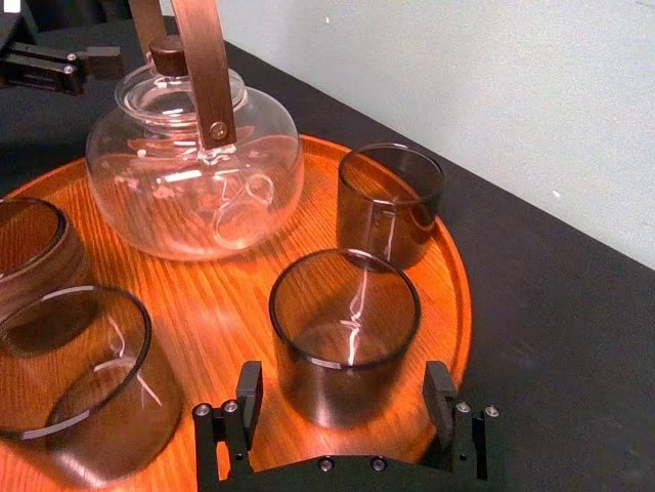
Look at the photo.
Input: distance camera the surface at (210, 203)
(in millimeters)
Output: It's roughly 232 millimeters from the lens.
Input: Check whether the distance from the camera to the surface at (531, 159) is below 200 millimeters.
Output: No.
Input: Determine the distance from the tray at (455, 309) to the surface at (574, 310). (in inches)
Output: About 3.2 inches, straight-line.
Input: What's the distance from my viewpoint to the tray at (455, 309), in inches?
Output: The camera is 9.7 inches from the tray at (455, 309).
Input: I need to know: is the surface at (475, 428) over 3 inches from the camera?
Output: Yes.
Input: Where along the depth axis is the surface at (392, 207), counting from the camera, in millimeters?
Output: Roughly 232 millimeters from the viewpoint.
